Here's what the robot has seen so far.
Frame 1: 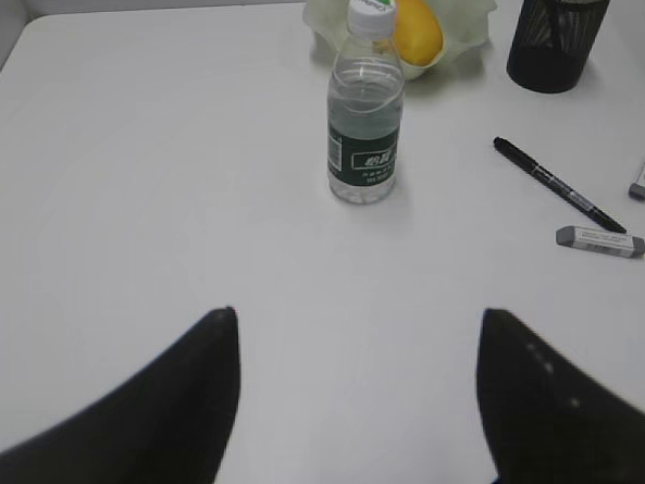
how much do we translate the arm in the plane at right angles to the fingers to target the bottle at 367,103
1.1cm to the right / 0.5cm up
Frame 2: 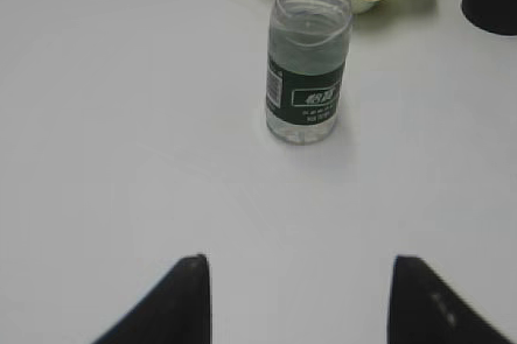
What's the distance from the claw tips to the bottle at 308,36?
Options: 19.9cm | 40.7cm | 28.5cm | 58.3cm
28.5cm
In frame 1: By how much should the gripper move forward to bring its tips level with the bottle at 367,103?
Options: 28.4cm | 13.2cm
28.4cm
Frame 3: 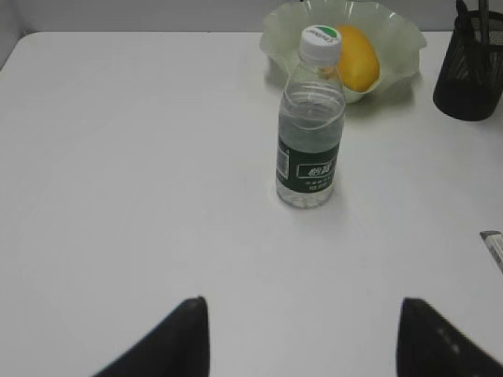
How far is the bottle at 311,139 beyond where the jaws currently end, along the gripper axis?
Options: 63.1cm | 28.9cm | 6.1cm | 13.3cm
28.9cm
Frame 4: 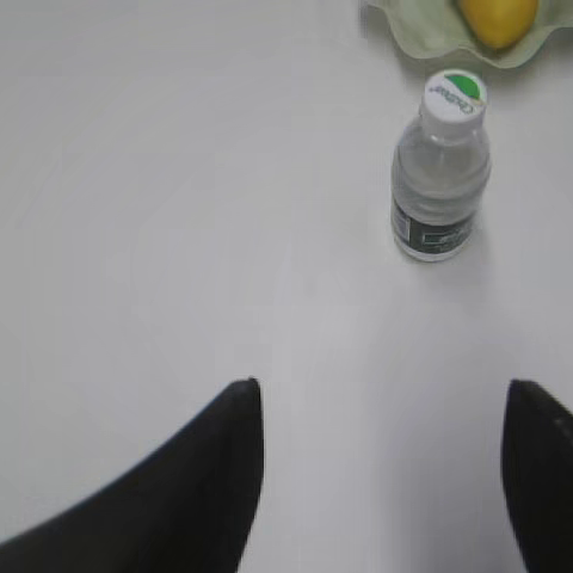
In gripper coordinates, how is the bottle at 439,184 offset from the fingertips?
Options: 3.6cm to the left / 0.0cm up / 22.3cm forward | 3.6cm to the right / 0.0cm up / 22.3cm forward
3.6cm to the right / 0.0cm up / 22.3cm forward
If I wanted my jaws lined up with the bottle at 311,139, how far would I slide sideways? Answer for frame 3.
1.3cm to the right
